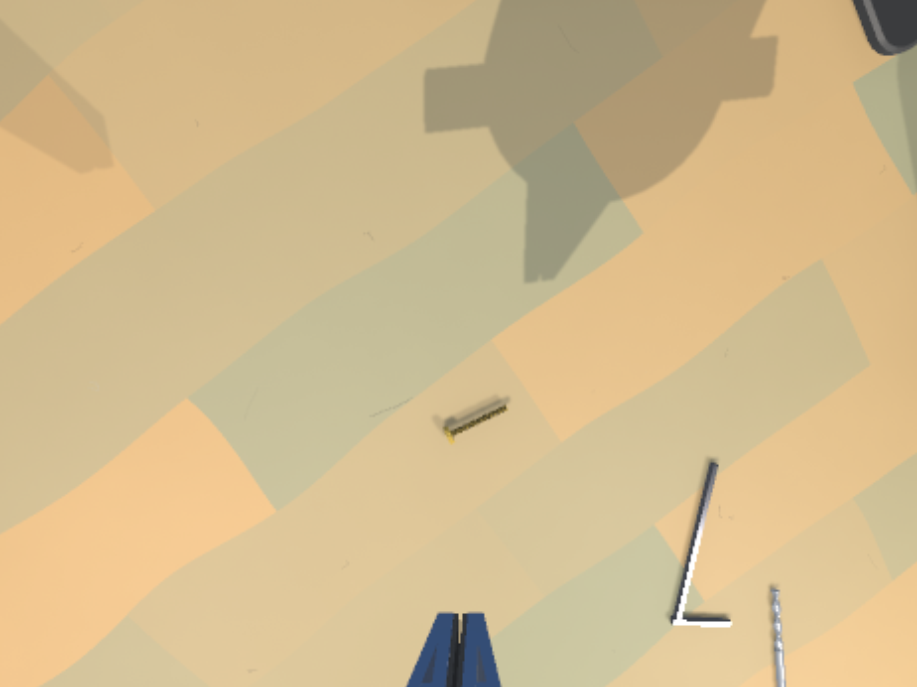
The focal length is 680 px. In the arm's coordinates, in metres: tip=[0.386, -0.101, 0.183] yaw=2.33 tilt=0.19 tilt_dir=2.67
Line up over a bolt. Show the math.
Bolt: pixel (471, 423)
Going straight down, the gripper lands at: (424, 454)
Offset right in the picture ≈ 0.019 m
Offset up in the picture ≈ 0.013 m
Picture right, in the arm's axes = (cos(yaw), sin(yaw)) = (cos(2.33), sin(2.33)) = (-0.688, 0.725)
Picture up, in the arm's axes = (-sin(yaw), cos(yaw)) = (-0.725, -0.688)
Move = offset right · picture right + offset up · picture up = 0.019 · (-0.688, 0.725) + 0.013 · (-0.725, -0.688) = (-0.022, 0.005) m
New position = tip + move = (0.386, -0.101) + (-0.022, 0.005) = (0.364, -0.096) m
Distance to move = √((-0.022)² + 0.005²) = 0.023 m
Lined up to begin with (within 0.02 m)? 0.023 ≥ 0.02, so no
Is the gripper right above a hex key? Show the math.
Hex key: pixel (691, 558)
Going straight down, the gripper lands at: (424, 454)
Offset right in the picture ≈ 0.115 m
Offset up in the picture ≈ -0.057 m
Picture right, in the arm's axes = (cos(yaw), sin(yaw)) = (cos(2.33), sin(2.33)) = (-0.688, 0.725)
Picture up, in the arm's axes = (-sin(yaw), cos(yaw)) = (-0.725, -0.688)
Move = offset right · picture right + offset up · picture up = 0.115 · (-0.688, 0.725) + (-0.057) · (-0.725, -0.688) = (-0.038, 0.123) m
New position = tip + move = (0.386, -0.101) + (-0.038, 0.123) = (0.348, 0.022) m
Distance to move = √((-0.038)² + 0.123²) = 0.129 m
Lined up (within 0.02 m)? 0.129 ≥ 0.02, so no
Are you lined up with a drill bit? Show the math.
Drill bit: pixel (779, 646)
Going straight down, the gripper lands at: (424, 454)
Offset right in the picture ≈ 0.163 m
Offset up in the picture ≈ -0.109 m
Picture right, in the arm's axes = (cos(yaw), sin(yaw)) = (cos(2.33), sin(2.33)) = (-0.688, 0.725)
Picture up, in the arm's axes = (-sin(yaw), cos(yaw)) = (-0.725, -0.688)
Move = offset right · picture right + offset up · picture up = 0.163 · (-0.688, 0.725) + (-0.109) · (-0.725, -0.688) = (-0.033, 0.193) m
New position = tip + move = (0.386, -0.101) + (-0.033, 0.193) = (0.353, 0.092) m
Distance to move = √((-0.033)² + 0.193²) = 0.196 m
Lined up (within 0.02 m)? 0.196 ≥ 0.02, so no
